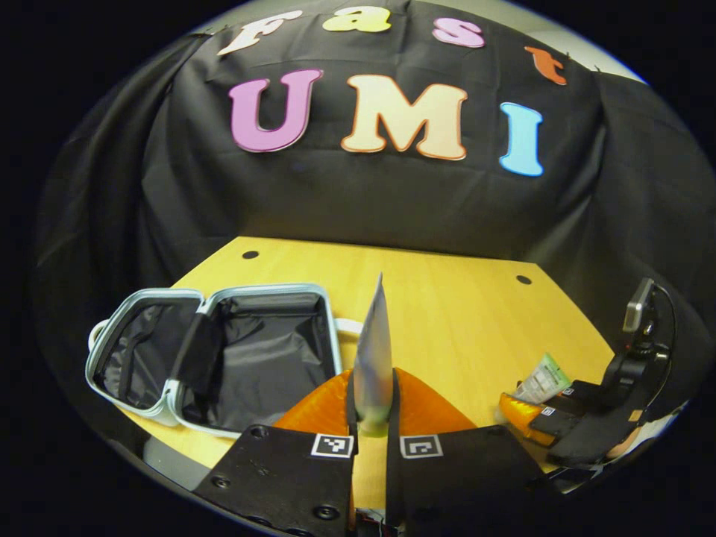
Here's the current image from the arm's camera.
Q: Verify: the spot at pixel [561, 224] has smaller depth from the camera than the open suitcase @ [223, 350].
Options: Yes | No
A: No
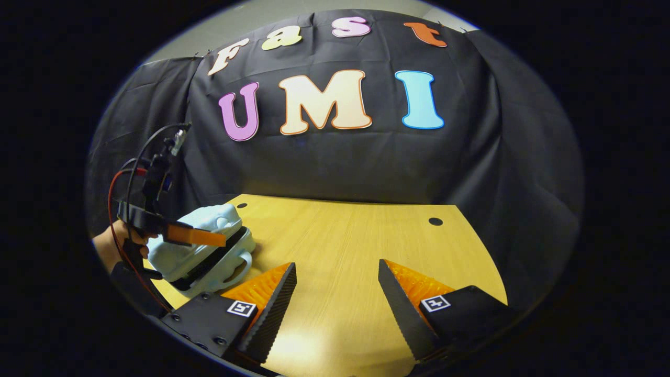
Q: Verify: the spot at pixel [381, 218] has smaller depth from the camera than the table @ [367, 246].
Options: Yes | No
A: No
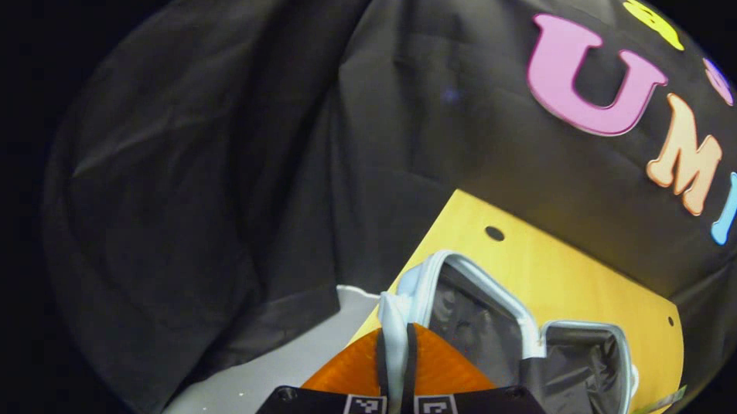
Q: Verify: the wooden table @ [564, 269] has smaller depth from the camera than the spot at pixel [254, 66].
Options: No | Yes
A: No
